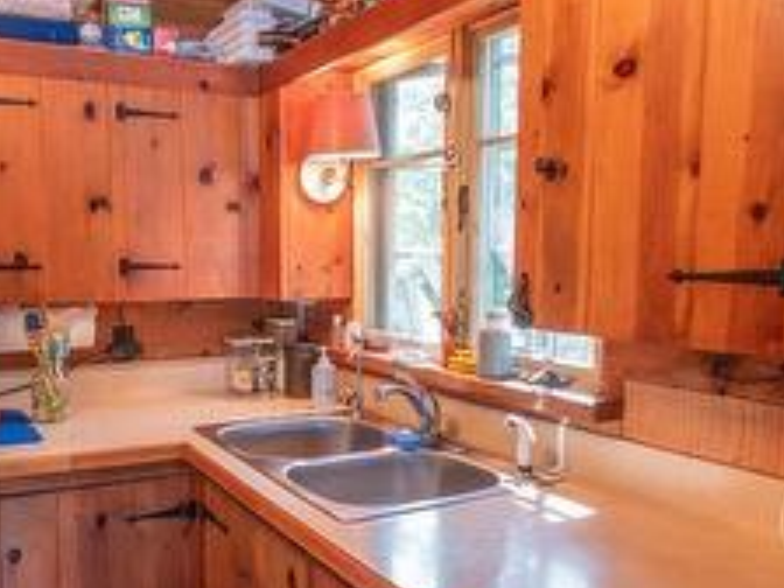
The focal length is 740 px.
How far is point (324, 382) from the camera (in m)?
2.369
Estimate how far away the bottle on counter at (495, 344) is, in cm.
178.3
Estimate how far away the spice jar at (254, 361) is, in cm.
257.8
